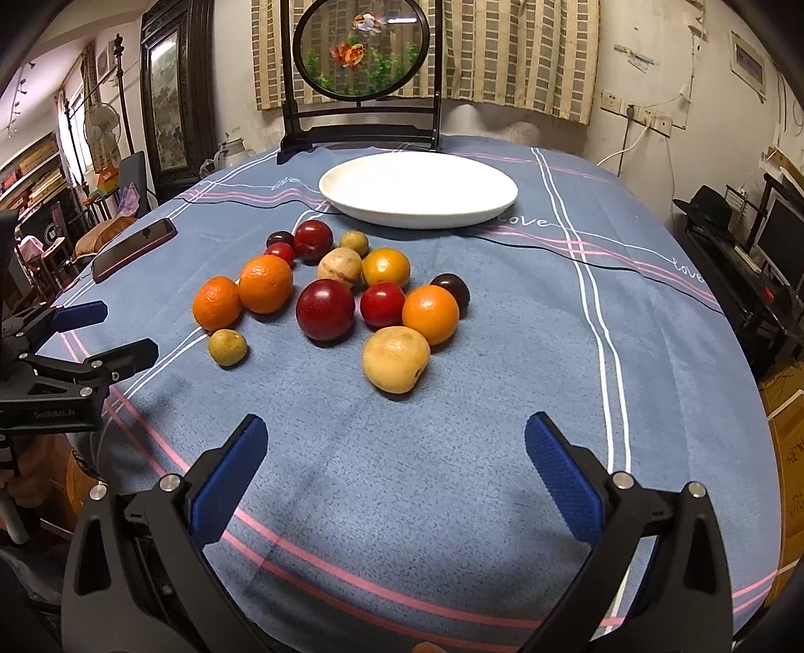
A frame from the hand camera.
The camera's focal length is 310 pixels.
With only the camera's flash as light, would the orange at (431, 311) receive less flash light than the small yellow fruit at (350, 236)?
No
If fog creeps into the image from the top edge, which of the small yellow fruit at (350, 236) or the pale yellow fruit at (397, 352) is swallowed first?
The small yellow fruit
